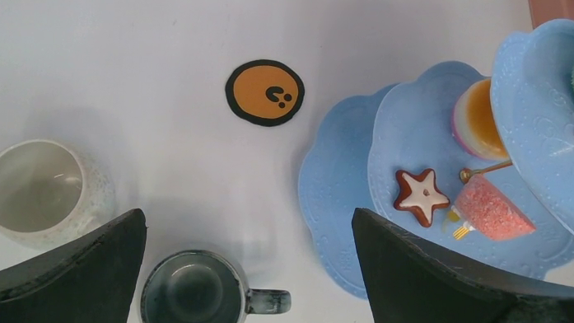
(1) Is the star cookie's pixel x-coordinate less than half the image width?
Solution: no
(2) Suppose a camera move to centre the white mug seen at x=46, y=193 is too small. Which side of centre will the white mug still be on, right or left?
Solution: left
(3) Would the star cookie be cut away before the middle if you cropped the photo bit by bit from its right side?
Solution: yes
(4) For a narrow frame that holds only half the photo, right or left, which half should go in so the white mug is excluded?
Solution: right
